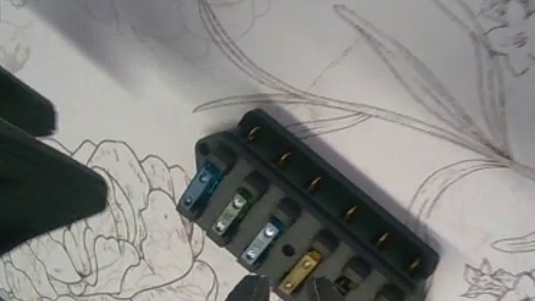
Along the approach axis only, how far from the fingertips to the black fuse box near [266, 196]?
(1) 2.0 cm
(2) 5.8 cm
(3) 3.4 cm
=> 2
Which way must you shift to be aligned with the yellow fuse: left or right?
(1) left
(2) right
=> 2
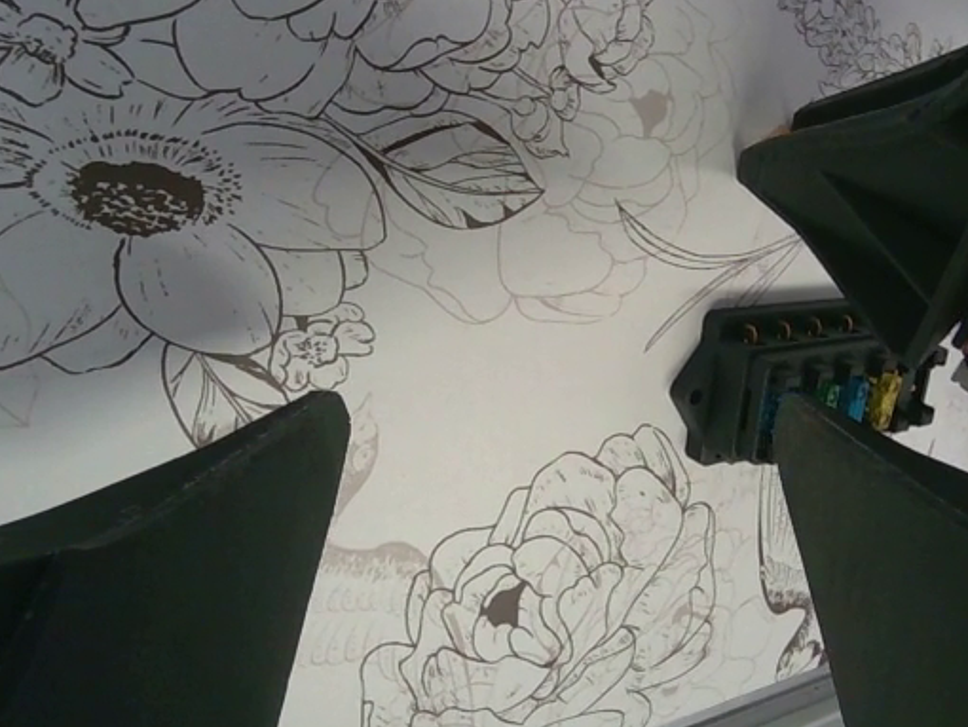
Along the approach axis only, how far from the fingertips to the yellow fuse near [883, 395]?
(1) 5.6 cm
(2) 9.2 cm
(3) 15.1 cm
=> 1
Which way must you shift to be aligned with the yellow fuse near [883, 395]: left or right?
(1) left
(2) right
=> 2
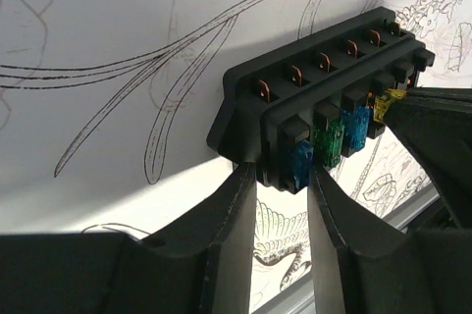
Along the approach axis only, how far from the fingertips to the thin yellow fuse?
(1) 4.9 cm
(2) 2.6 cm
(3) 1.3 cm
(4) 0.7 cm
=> 2
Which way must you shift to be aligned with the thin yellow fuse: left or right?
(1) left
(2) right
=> 2
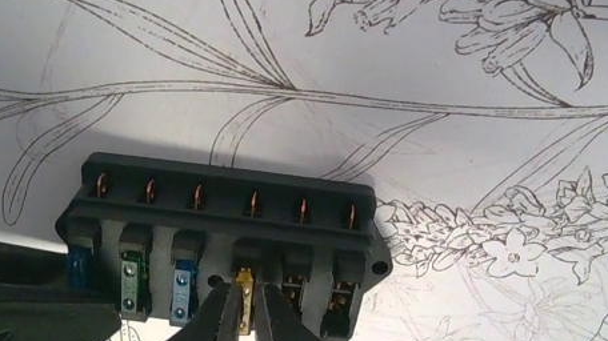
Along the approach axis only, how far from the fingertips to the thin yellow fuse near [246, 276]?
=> 0.7 cm
